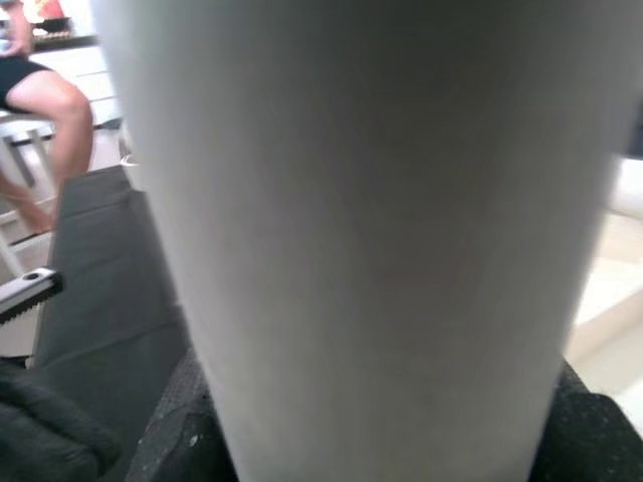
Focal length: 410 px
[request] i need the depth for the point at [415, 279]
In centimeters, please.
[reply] About 4.6 centimeters.
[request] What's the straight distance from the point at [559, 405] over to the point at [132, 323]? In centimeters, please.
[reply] About 36.4 centimeters.
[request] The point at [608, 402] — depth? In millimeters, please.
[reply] About 63 millimeters.
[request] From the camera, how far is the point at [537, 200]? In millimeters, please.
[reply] About 44 millimeters.
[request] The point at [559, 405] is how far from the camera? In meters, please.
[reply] About 0.064 meters.
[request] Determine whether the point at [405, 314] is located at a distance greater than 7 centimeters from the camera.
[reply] No.
